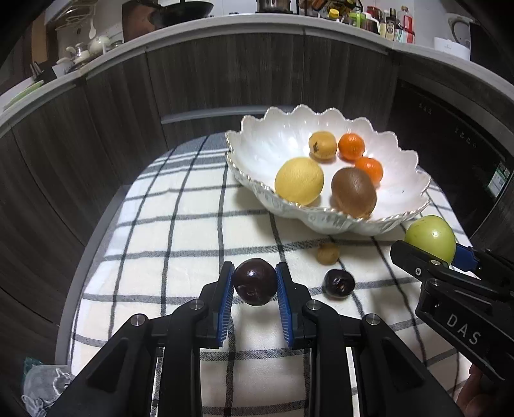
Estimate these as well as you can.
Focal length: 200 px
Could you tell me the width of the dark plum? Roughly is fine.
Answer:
1 inch, roughly.
